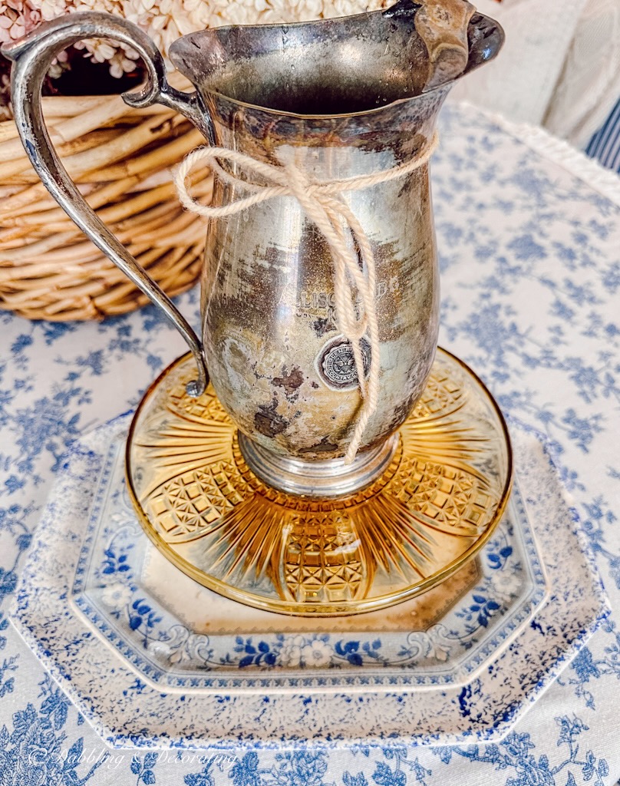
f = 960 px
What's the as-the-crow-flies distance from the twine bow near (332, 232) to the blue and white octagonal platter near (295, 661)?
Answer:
They're about 251 millimetres apart.
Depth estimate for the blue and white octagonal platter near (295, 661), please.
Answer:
554 millimetres from the camera.
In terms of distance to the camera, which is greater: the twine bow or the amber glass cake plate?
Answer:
That's the amber glass cake plate.
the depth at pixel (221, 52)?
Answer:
Looks like 511 millimetres.
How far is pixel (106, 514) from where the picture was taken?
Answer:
It's 619 millimetres away.
